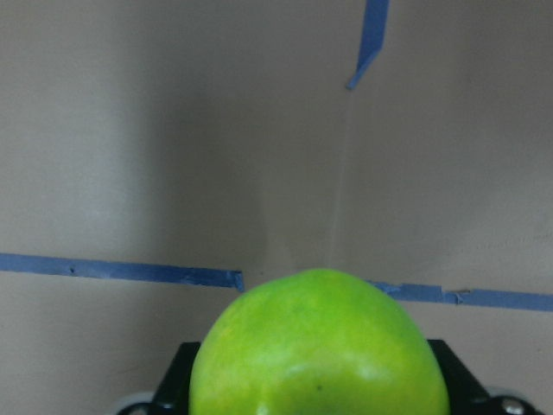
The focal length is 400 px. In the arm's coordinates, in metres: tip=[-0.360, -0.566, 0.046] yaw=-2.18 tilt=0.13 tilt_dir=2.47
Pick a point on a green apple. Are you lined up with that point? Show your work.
Green apple: at (314, 341)
Where the gripper would land: (303, 295)
Gap right in the picture ≈ -0.001 m
Gap up in the picture ≈ 0.027 m (measured parallel to the ground, though from here the point appears below the landing spot)
Picture right, in the arm's axes = (cos(yaw), sin(yaw)) = (cos(-2.18), sin(-2.18)) = (-0.572, -0.820)
Picture up, in the arm's axes = (-sin(yaw), cos(yaw)) = (0.820, -0.572)
Move = gap right × picture right + gap up × picture up = -0.001 × (-0.572, -0.820) + 0.027 × (0.820, -0.572) = (0.023, -0.015) m
Target = tip + move = (-0.360, -0.566) + (0.023, -0.015) = (-0.337, -0.581) m
Length of the move = √(0.023² + (-0.015)²) = 0.027 m
Lined up (within 0.02 m)? 0.027 ≥ 0.02, so no
